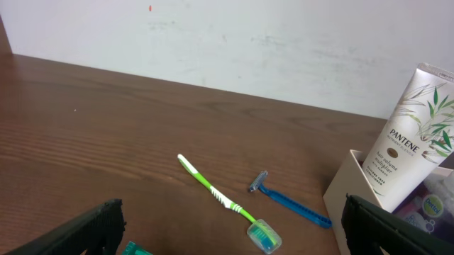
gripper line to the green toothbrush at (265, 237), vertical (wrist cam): 15.3 cm down
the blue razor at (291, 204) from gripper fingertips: 25.0 cm
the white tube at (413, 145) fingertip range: 22.8 cm
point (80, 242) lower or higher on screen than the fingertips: lower
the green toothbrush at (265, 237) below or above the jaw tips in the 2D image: below
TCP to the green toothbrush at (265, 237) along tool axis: 10.7 cm
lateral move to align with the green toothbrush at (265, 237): 4.2 cm right
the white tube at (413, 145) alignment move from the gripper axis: 18.5 cm right / 4.4 cm down
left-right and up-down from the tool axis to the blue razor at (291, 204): 8.6 cm right / 16.3 cm down
